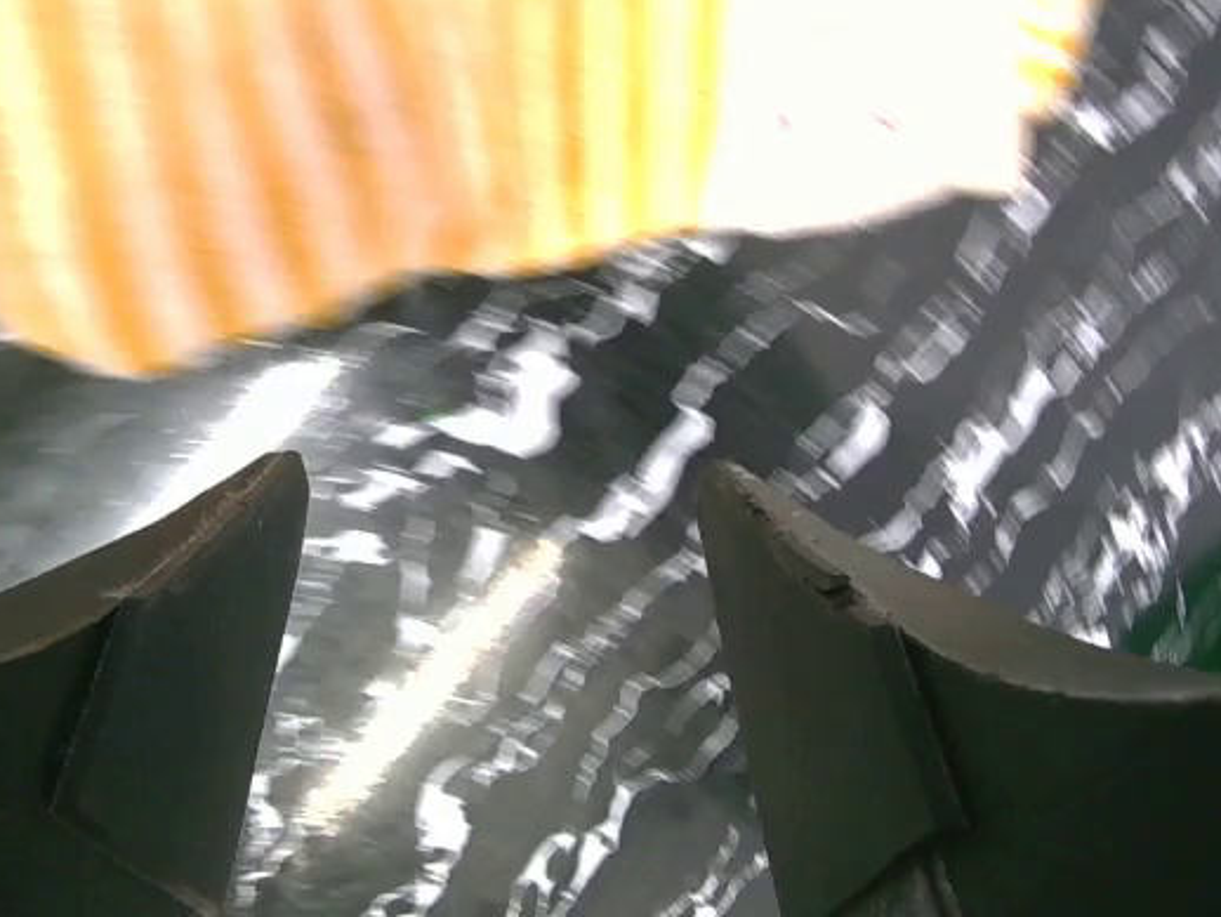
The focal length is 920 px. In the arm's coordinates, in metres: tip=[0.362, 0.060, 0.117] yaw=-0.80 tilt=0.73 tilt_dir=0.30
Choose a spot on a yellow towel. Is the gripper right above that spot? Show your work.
Yellow towel: pixel (276, 50)
Going straight down, the gripper lands at: (355, 345)
Error right in the picture ≈ -0.026 m
Error up in the picture ≈ 0.070 m
Picture right, in the arm's axes = (cos(yaw), sin(yaw)) = (cos(-0.80), sin(-0.80)) = (0.697, -0.717)
Picture up, in the arm's axes = (-sin(yaw), cos(yaw)) = (0.717, 0.697)
Move = error right * picture right + error up * picture up = -0.026 * (0.697, -0.717) + 0.070 * (0.717, 0.697) = (0.032, 0.067) m
Goal = tip + move = (0.362, 0.060) + (0.032, 0.067) = (0.394, 0.127) m
Distance to move = sqrt(0.032^2 + 0.067^2) = 0.074 m
Lined up (within 0.02 m)? 0.074 >= 0.02, so no
